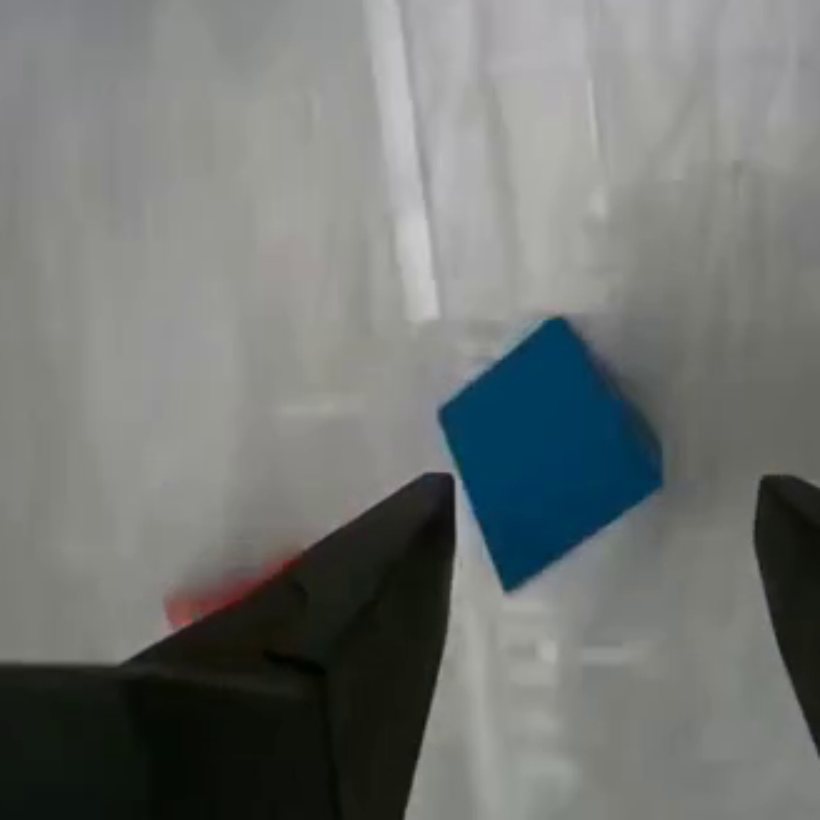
Prompt: I'm about to grab the blue cube at (548, 441). How wide is it? Use a full sentence.
Response: A grasp on the blue cube at (548, 441) requires a jaw opening of about 0.031 m.

